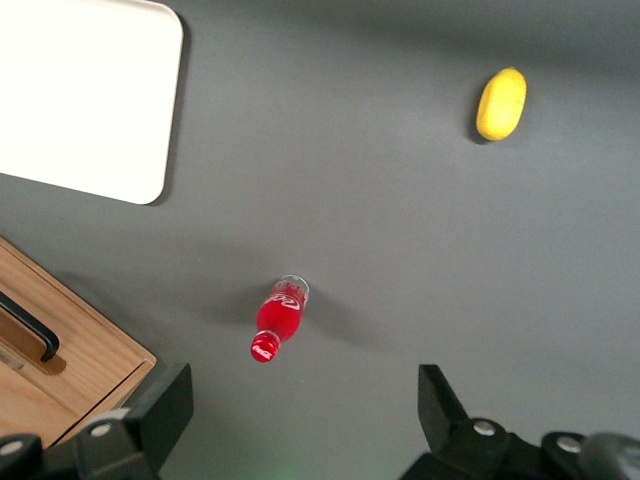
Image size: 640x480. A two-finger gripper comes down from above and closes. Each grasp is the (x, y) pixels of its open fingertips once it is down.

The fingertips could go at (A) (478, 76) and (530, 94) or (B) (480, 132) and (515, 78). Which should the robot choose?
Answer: A

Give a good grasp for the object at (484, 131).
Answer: [[487, 72], [509, 138]]

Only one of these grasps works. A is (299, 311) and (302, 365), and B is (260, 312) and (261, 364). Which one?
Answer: B

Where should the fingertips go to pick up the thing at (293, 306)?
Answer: [[236, 331], [302, 336]]

